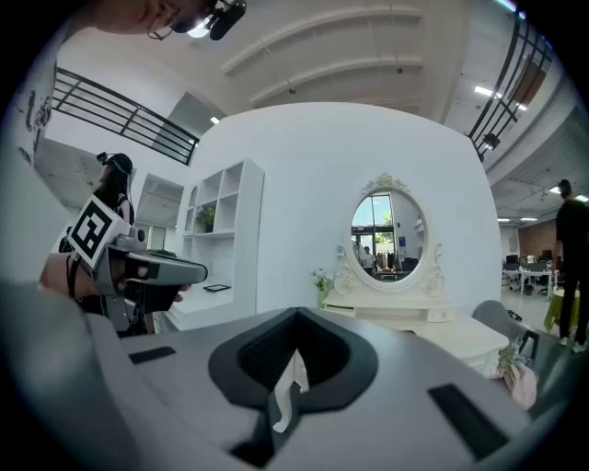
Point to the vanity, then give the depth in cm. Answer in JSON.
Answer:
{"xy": [391, 308], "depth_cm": 56.5}

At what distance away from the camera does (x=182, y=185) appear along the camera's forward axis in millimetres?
1983

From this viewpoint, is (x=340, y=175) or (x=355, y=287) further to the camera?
(x=340, y=175)

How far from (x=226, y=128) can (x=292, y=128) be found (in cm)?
149.1

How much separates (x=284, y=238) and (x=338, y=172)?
641 millimetres

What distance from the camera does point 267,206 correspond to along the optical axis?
118.4cm

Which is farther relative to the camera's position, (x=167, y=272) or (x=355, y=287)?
(x=355, y=287)

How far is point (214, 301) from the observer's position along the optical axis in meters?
0.848

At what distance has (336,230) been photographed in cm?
90.4

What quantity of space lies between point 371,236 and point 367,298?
370mm

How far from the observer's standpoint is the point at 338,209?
91.5 cm

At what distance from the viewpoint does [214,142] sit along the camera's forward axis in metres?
1.921

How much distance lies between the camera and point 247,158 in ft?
3.444

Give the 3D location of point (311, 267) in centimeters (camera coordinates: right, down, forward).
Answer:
(9.8, 18.2, 87.1)

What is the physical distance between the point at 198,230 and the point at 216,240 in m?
0.220

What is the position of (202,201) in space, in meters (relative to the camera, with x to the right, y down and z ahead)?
(-1.016, -0.408, 1.307)

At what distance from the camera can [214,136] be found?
1984 mm

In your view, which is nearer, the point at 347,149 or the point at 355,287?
the point at 355,287
